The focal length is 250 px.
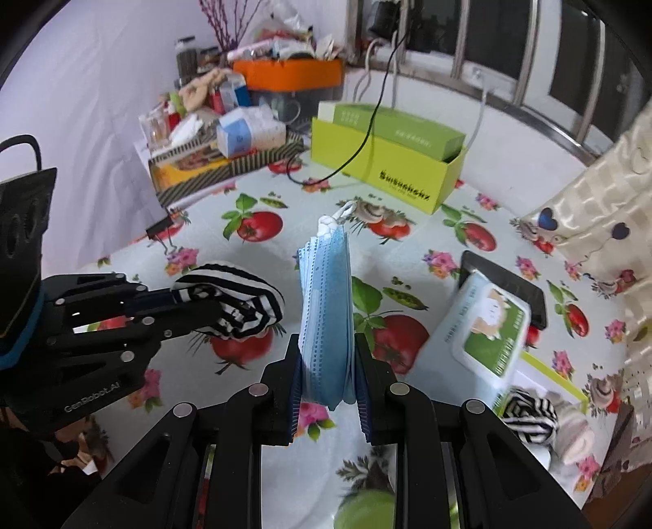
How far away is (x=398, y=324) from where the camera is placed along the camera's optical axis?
257mm

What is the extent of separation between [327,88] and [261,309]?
0.62 m

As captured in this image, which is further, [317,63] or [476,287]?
[317,63]

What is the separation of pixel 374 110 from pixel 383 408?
0.44 meters

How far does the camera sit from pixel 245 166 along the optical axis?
17.35 inches

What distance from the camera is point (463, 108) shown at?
14.36 inches

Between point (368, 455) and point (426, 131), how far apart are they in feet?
1.33

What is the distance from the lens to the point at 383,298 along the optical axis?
0.28 metres

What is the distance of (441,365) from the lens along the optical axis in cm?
17.2

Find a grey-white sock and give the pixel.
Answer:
(574,436)

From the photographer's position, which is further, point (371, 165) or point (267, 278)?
point (371, 165)

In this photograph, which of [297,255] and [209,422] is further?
[297,255]

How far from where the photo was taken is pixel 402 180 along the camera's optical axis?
1.233ft

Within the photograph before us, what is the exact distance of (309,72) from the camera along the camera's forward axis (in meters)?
0.42

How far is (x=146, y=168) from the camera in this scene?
1.687ft

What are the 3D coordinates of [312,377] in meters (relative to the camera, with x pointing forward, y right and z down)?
(0.096, -0.005, 0.041)

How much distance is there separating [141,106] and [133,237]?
606 mm

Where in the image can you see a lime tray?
[546,366]

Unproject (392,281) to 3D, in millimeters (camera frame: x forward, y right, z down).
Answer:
(293, 80, 6)

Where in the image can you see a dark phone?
(517, 293)
